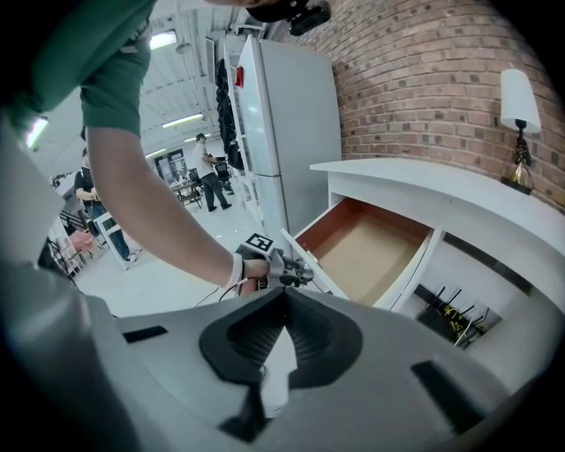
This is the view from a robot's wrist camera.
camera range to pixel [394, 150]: 0.55 m
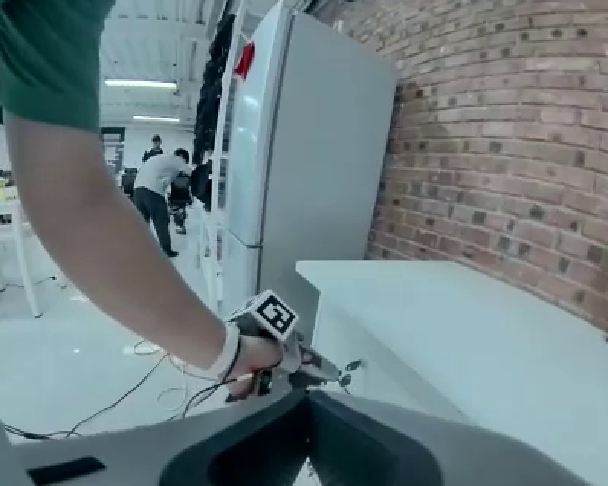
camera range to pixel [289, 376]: 0.30 m
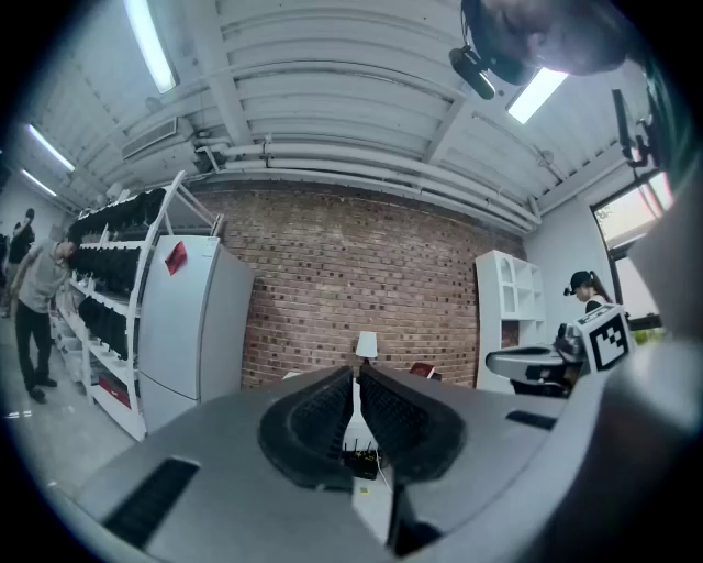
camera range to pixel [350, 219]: 1.48 m
